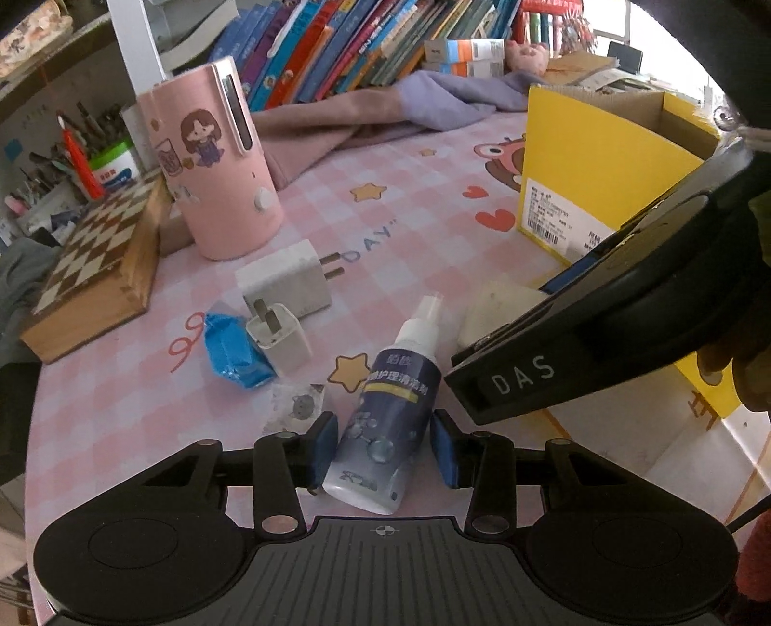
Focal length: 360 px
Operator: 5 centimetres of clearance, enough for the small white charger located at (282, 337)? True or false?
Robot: true
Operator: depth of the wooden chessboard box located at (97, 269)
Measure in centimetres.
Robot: 23.3 centimetres
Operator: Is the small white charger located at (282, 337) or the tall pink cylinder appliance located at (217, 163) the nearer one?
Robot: the small white charger
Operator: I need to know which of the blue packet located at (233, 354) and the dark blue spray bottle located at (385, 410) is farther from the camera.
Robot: the blue packet
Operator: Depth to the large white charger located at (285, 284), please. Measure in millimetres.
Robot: 207 millimetres
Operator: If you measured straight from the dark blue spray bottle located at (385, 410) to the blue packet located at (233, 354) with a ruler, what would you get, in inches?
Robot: 3.6 inches
